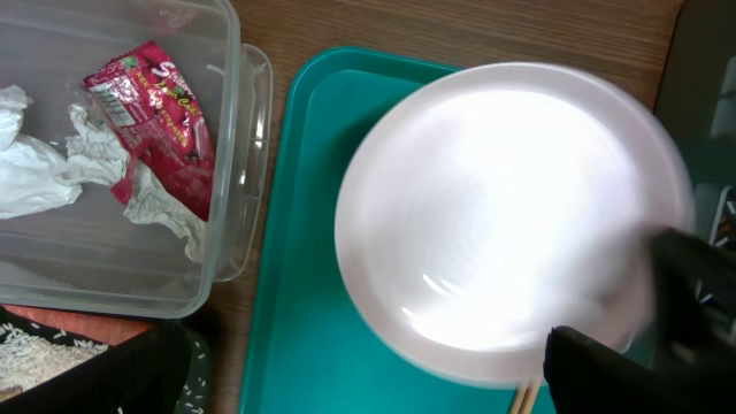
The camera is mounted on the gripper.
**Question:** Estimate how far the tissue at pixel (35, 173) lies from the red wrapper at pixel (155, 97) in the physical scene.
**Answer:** 0.106 meters

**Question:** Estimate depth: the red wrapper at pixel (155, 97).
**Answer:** 0.274 meters

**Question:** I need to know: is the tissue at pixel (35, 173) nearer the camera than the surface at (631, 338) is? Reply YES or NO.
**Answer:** NO

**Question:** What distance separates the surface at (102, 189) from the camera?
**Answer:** 0.296 meters

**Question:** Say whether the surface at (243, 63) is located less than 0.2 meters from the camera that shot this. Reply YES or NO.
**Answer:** NO

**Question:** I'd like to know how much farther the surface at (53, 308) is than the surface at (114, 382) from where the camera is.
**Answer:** 0.220 meters

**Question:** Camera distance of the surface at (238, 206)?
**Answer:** 0.305 meters

